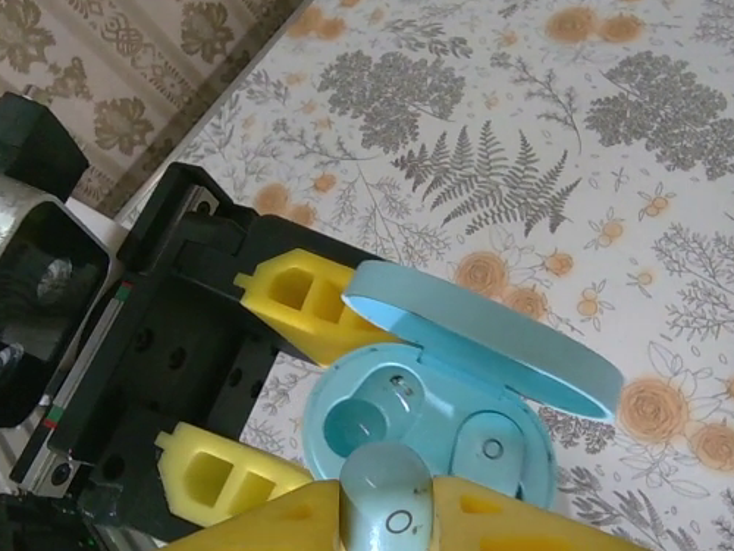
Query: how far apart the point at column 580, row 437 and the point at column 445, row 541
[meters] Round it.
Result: approximately 0.33m
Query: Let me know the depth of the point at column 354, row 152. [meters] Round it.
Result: approximately 0.53m
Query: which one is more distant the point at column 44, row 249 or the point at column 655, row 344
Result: the point at column 655, row 344
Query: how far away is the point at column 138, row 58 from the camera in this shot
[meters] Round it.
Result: approximately 0.62m
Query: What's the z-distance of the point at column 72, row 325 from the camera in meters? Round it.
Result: approximately 0.12m
